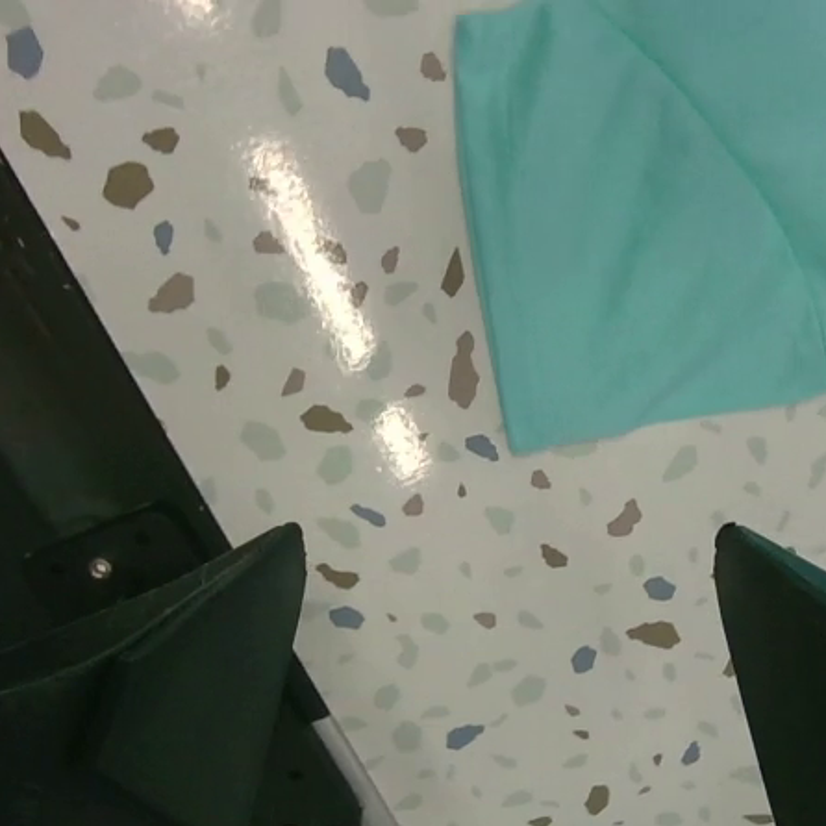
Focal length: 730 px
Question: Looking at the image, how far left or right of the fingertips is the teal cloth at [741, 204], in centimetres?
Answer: 8.8 to the right

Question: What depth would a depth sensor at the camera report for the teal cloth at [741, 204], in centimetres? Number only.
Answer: 27.9

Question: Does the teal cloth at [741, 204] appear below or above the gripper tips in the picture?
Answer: above

